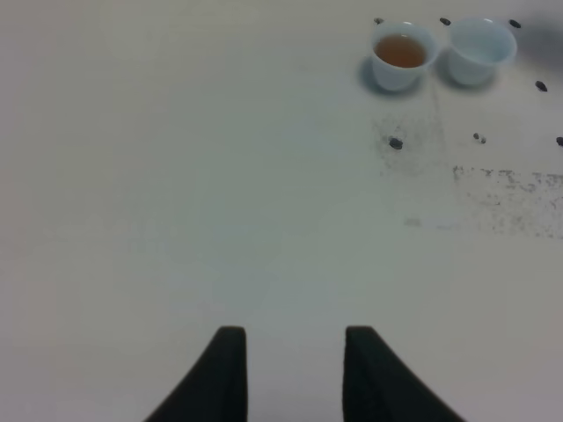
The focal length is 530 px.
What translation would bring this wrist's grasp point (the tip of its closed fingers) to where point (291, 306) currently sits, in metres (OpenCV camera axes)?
(0.000, 0.033, 0.241)

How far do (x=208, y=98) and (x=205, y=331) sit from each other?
0.662 feet

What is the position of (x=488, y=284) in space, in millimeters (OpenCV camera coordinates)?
(145, 50, 386)

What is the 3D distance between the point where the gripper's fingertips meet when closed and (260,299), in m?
0.24

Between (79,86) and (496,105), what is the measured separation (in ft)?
1.18

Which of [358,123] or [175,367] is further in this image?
[358,123]

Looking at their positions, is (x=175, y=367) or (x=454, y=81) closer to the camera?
(x=175, y=367)

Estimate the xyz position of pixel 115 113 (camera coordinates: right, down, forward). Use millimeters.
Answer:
(-139, -82, 436)

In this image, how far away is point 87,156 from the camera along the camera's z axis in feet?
1.35

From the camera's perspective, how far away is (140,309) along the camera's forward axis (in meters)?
0.35

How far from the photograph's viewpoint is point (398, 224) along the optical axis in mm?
405

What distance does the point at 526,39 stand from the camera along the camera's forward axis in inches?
20.75

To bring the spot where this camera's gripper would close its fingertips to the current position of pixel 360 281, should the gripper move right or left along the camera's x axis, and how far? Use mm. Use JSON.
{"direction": "right", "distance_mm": 49}

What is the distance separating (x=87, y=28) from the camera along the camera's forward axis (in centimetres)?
48.3

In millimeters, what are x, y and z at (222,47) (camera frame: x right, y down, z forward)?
(-58, -150, 484)

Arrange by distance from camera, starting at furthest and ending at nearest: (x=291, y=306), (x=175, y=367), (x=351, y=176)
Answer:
1. (x=351, y=176)
2. (x=291, y=306)
3. (x=175, y=367)

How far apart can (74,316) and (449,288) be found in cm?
25.6

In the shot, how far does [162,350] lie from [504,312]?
0.23m

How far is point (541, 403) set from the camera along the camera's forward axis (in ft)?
1.13

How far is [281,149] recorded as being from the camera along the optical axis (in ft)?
1.42

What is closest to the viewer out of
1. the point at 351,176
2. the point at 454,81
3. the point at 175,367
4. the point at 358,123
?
the point at 175,367

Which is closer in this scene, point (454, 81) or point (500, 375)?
point (500, 375)

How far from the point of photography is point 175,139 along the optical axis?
429mm

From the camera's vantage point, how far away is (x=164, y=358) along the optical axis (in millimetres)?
341

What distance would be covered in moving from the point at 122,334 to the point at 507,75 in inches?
15.80

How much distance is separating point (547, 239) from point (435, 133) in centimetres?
12.2

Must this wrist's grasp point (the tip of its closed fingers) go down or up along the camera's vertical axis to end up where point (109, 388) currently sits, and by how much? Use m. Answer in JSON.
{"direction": "down", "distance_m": 0.076}
